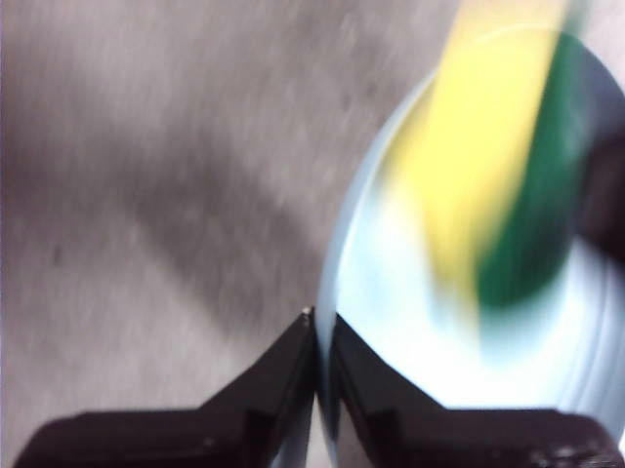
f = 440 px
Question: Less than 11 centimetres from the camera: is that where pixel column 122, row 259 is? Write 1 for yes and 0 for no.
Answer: 0

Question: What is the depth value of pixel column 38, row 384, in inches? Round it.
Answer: 8 inches, roughly.

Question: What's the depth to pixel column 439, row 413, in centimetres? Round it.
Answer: It's 6 centimetres away.

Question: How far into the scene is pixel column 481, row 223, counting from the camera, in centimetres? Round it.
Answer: It's 17 centimetres away.

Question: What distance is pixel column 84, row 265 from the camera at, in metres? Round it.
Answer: Maybe 0.21 metres.

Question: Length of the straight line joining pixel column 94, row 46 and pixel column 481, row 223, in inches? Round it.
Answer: Best guess: 8 inches.

